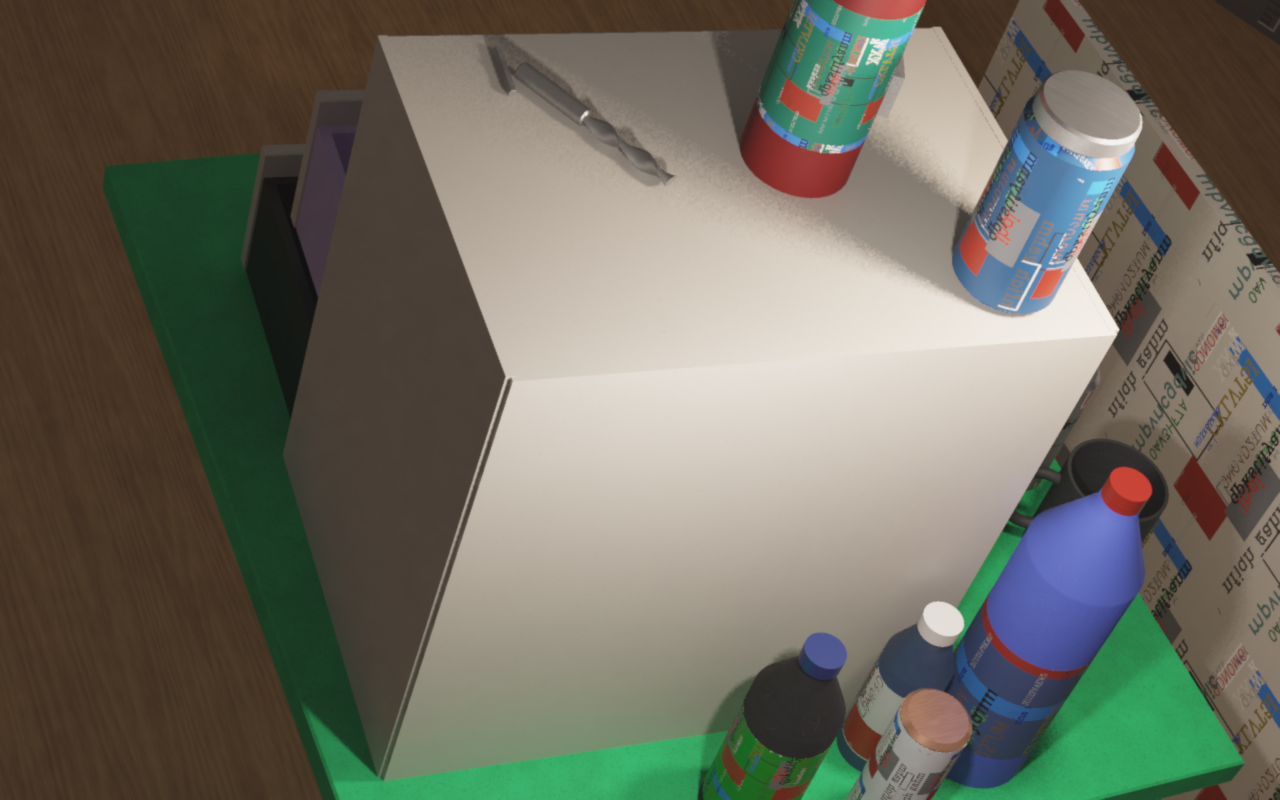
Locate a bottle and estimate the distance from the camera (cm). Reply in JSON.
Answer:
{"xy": [782, 727], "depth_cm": 159.4}

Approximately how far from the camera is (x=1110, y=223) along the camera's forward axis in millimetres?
2224

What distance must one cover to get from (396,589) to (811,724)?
0.965ft

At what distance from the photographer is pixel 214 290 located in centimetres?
192.4

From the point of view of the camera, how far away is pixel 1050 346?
4.930ft

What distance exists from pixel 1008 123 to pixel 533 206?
1005 mm

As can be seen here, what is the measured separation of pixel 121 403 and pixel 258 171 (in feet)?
3.677

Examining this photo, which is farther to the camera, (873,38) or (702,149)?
(702,149)

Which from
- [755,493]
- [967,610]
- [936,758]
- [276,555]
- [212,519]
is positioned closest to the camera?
[755,493]

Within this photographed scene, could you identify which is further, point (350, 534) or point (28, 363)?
point (28, 363)

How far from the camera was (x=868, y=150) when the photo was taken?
1.578 meters

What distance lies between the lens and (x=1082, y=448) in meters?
1.919

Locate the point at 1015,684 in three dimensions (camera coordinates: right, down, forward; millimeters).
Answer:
(269, 204, 1691)

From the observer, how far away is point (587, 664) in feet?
5.318

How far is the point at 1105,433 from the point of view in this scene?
227.2 cm

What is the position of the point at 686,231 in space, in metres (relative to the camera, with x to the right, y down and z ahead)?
(0.029, -0.106, 1.477)

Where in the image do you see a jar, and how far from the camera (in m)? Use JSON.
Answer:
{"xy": [1047, 191], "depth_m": 1.423}

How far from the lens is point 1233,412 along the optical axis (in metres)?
2.102

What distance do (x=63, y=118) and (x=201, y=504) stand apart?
68.9cm
